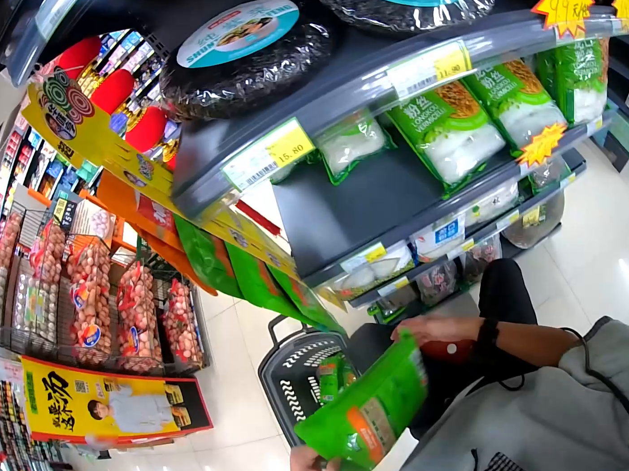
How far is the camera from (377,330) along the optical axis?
0.798 metres

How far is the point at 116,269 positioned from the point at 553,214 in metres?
2.801

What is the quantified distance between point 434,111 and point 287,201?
0.356 metres

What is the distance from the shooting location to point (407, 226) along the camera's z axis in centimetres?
47.5

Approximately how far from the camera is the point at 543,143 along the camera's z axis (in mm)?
370

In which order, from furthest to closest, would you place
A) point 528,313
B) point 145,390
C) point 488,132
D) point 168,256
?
point 145,390 > point 528,313 > point 488,132 > point 168,256

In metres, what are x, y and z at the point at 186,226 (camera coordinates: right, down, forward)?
(-0.135, -0.010, 0.266)

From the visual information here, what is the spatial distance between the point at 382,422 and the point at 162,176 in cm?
40.3

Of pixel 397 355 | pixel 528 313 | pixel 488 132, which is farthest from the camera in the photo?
pixel 528 313

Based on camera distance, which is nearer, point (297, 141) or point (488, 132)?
point (297, 141)

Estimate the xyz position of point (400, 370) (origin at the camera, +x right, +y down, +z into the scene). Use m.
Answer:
(0.116, 0.191, 0.339)

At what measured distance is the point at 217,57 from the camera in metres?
0.209

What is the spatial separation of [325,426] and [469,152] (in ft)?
1.551

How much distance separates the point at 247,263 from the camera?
1.122 ft

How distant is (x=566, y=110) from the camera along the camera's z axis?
340 mm

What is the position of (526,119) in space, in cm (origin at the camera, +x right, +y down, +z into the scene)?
(38.5, -22.6, 37.0)

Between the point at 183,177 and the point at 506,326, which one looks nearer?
the point at 183,177

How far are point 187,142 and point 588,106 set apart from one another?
747mm

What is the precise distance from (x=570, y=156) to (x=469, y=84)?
476 mm

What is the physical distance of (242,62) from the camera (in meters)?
0.207

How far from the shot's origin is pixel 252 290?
0.308 m

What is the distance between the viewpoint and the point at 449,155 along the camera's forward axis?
41.4 cm

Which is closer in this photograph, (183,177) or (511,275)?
(183,177)
